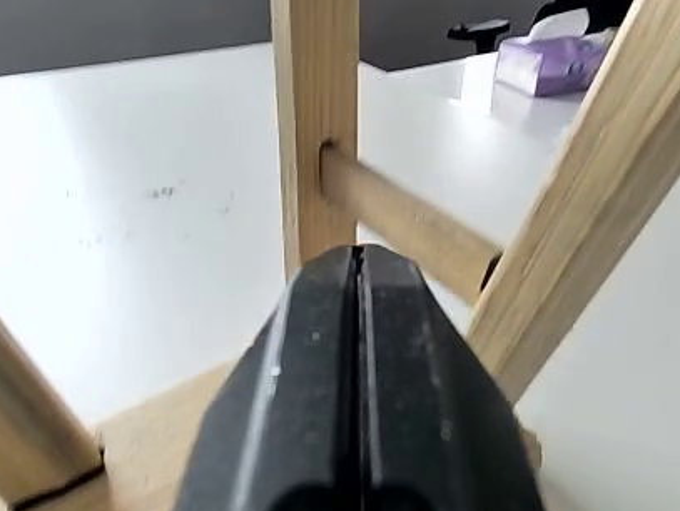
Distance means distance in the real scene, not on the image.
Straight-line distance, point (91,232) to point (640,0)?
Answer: 16.7in
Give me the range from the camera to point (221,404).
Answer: 2.7in
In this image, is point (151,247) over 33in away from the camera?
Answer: No
